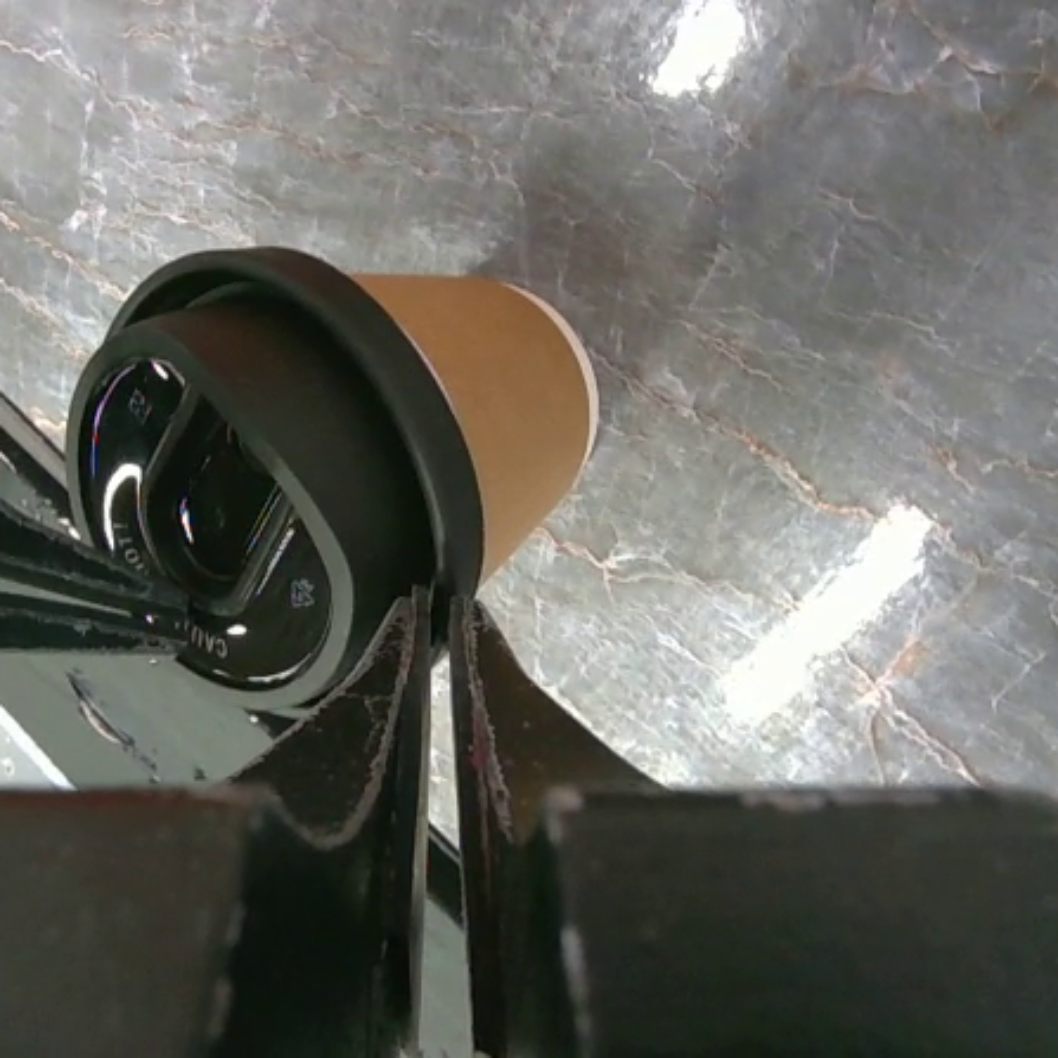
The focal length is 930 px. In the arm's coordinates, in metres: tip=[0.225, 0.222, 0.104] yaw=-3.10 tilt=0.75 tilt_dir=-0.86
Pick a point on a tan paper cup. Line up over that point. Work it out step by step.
Tan paper cup: pixel (514, 372)
Where the gripper would land: (448, 617)
Gap right in the picture ≈ -0.010 m (measured parallel to the ground, though from here the point appears right of the landing spot)
Gap up in the picture ≈ 0.032 m
Picture right, in the arm's axes = (cos(yaw), sin(yaw)) = (cos(-3.10), sin(-3.10)) = (-0.999, -0.042)
Picture up, in the arm's axes = (-sin(yaw), cos(yaw)) = (0.042, -0.999)
Move = gap right · picture right + gap up · picture up = -0.010 · (-0.999, -0.042) + 0.032 · (0.042, -0.999) = (0.011, -0.032) m
New position = tip + move = (0.225, 0.222) + (0.011, -0.032) = (0.236, 0.190) m
Length of the move = √(0.011² + (-0.032)²) = 0.034 m
Lined up to begin with (within 0.02 m)? 0.034 ≥ 0.02, so no
